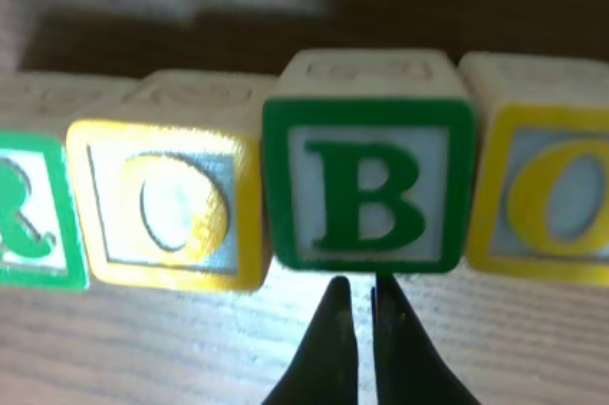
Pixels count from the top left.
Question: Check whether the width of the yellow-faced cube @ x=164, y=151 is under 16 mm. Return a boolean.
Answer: false

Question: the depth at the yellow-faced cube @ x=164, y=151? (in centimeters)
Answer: 6.9 cm

